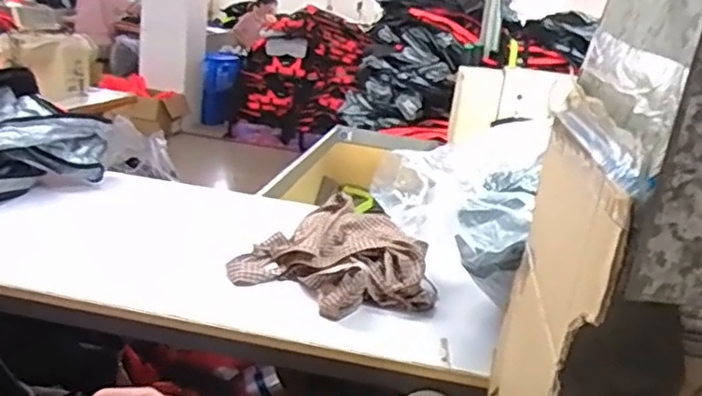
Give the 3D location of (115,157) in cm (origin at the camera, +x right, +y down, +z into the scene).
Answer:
(-97.7, -16.8, 271.1)

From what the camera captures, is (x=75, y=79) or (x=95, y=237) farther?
(x=75, y=79)

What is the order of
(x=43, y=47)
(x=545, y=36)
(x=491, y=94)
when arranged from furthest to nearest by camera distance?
(x=545, y=36) → (x=43, y=47) → (x=491, y=94)

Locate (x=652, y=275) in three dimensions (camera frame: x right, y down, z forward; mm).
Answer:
(200, 52, 435)

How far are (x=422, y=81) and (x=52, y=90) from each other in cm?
129.0

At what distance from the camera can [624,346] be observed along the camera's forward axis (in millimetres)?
811

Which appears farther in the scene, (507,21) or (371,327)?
(507,21)

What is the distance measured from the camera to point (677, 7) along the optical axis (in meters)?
0.48

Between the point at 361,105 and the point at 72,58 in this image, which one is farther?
the point at 361,105

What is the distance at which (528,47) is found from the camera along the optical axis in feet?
8.13

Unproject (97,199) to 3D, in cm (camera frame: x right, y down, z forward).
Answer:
(-51.9, 0.3, 133.9)

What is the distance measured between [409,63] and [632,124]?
200.2 centimetres

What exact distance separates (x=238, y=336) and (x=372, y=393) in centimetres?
42.1

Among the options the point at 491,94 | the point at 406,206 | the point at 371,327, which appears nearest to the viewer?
the point at 406,206

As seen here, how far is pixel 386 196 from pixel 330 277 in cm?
18.5

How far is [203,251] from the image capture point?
1.44 m

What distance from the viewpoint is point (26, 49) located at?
2036mm

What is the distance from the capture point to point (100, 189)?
4.422ft

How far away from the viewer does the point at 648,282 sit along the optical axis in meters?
0.44

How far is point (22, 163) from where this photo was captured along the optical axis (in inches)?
49.80

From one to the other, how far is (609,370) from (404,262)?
0.36 m

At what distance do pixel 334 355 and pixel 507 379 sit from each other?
9.58 inches

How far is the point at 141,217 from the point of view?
1383 mm
